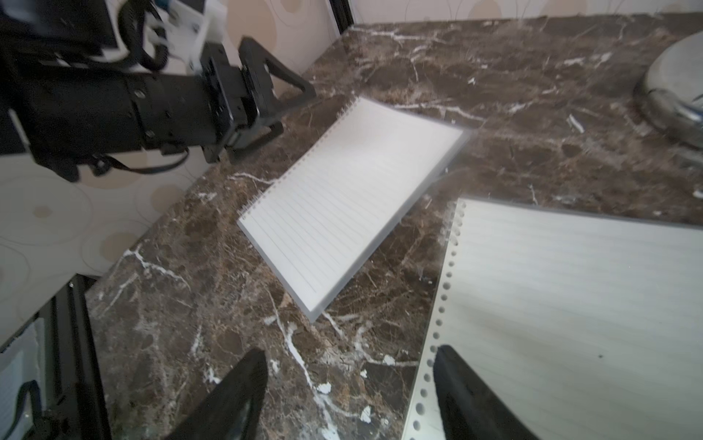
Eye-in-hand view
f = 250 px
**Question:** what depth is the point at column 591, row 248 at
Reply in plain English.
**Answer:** Looks like 19.1 cm.

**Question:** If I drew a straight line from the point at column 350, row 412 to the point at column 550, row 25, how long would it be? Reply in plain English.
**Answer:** Around 50.0 cm, point to point.

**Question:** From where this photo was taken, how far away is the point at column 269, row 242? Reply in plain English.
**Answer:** Around 30.4 cm.

